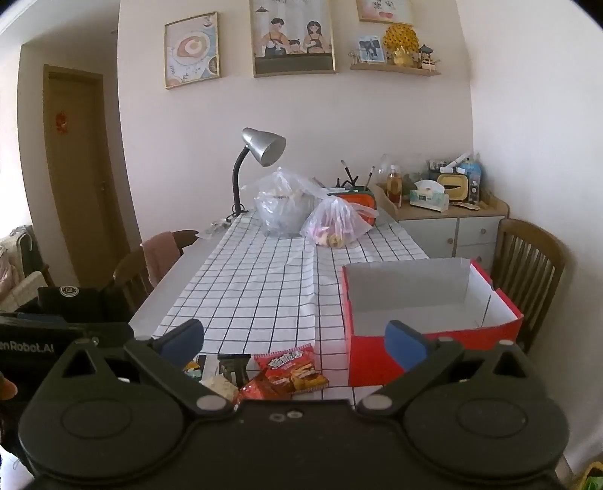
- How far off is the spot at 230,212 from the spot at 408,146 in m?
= 0.94
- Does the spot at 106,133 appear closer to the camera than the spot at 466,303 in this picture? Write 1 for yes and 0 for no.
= 0
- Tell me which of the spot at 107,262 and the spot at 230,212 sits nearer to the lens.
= spot at 230,212
